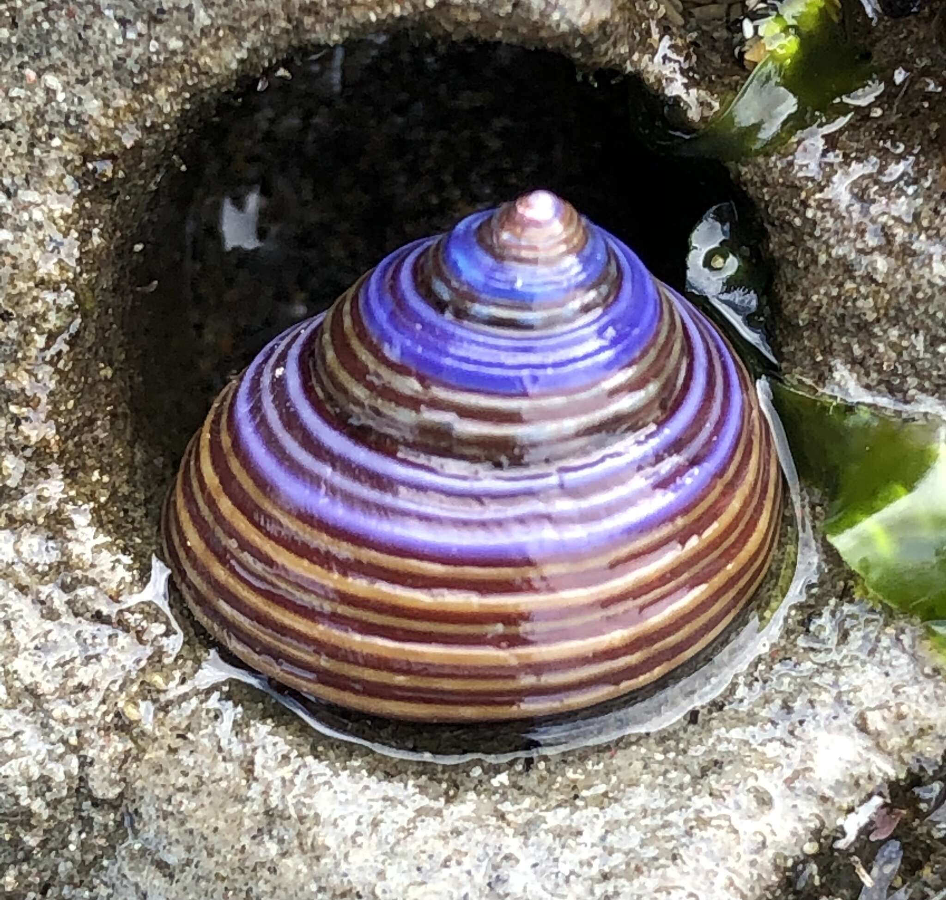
(1) Please report the distance between the lens and the conical spiral shell.
[A] 103 mm
[B] 68 mm
Solution: B
(2) Judging by the image, how wide do you think the conical spiral shell is?
[A] 13 mm
[B] 24 mm
[C] 44 mm
[D] 82 mm
Solution: B
